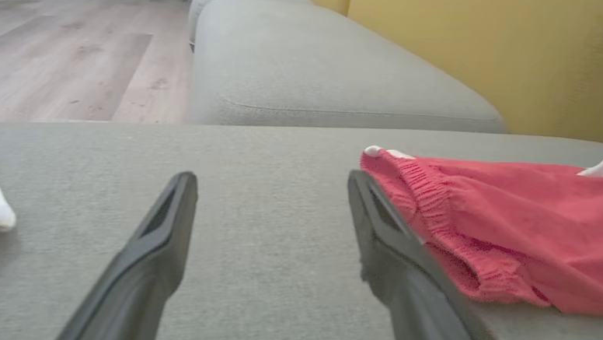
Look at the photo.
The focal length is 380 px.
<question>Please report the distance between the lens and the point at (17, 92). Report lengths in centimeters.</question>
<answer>123.7 cm or so.</answer>
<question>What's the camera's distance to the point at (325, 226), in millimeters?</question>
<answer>Roughly 267 mm from the viewpoint.</answer>
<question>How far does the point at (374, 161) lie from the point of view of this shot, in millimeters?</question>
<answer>287 mm or so.</answer>
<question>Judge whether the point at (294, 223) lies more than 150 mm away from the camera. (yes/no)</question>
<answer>yes</answer>
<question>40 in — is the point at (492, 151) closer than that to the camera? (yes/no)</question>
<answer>yes</answer>
